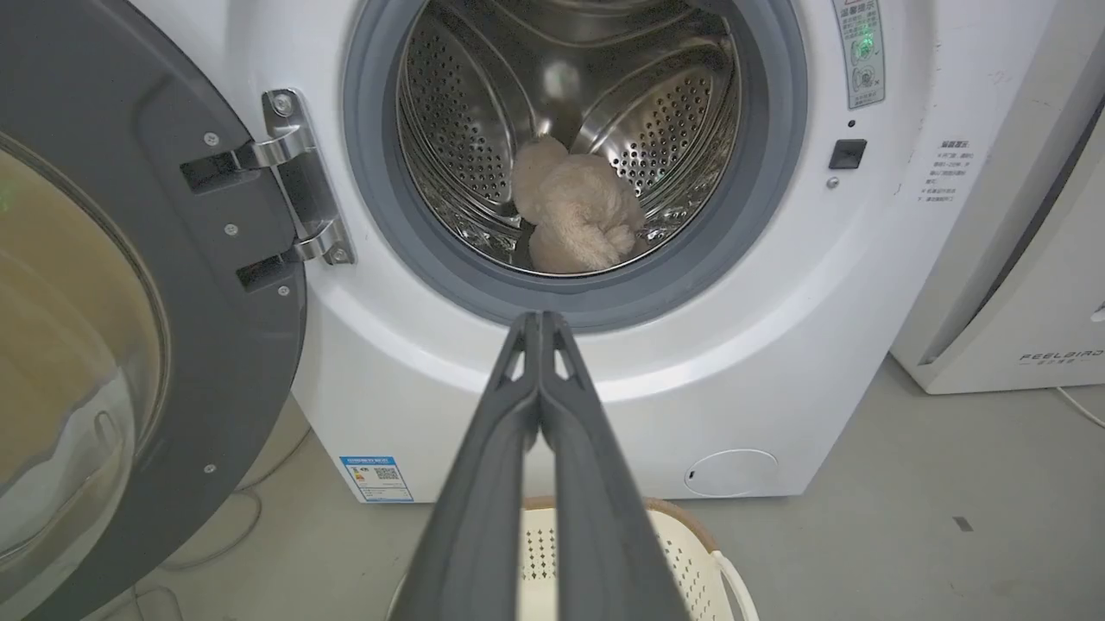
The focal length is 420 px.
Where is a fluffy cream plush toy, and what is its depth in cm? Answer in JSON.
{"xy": [573, 199], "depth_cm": 46.0}
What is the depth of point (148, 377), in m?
0.254
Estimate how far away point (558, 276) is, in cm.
47.5
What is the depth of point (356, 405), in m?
0.456
